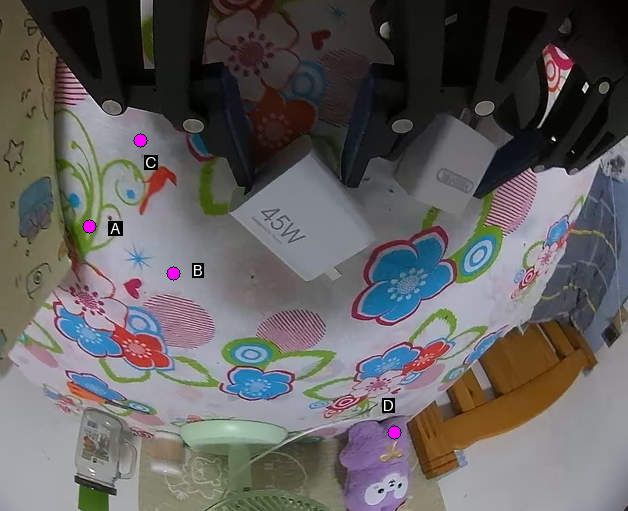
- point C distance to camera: 10.4 centimeters.
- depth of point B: 15.5 centimeters.
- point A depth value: 12.3 centimeters.
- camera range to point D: 40.1 centimeters.
